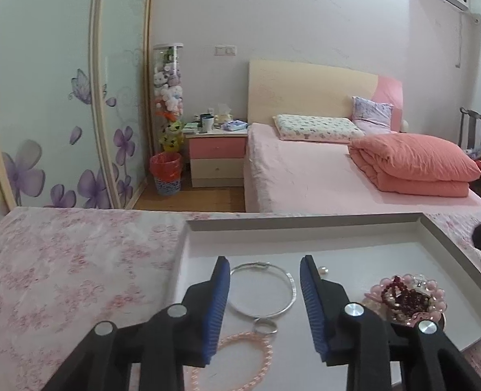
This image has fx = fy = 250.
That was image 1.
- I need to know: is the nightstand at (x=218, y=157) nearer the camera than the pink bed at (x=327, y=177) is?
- no
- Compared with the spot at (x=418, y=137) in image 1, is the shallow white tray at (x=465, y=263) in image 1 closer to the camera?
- yes
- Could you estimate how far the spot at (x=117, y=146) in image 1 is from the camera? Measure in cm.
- 152.7 cm
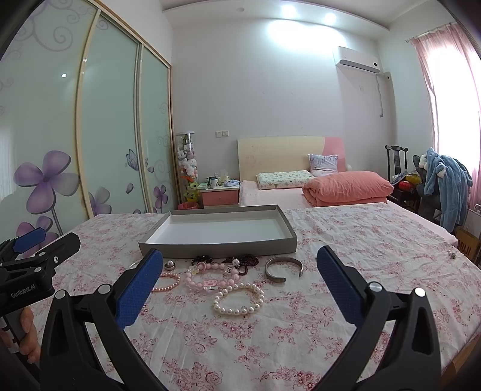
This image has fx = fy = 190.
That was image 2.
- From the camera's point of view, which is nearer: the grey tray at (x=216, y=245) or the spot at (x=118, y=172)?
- the grey tray at (x=216, y=245)
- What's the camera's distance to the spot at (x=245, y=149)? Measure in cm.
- 232.8 cm
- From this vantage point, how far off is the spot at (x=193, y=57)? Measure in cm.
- 207.6 cm
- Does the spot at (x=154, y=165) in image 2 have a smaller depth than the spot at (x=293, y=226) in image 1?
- no
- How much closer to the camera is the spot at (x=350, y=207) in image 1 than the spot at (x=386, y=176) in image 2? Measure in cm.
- 141.9 cm
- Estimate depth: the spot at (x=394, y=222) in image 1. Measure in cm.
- 29.2 cm
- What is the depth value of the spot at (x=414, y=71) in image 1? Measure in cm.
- 184.6 cm
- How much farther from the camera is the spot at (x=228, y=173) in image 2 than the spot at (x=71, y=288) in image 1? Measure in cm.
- 225.1 cm
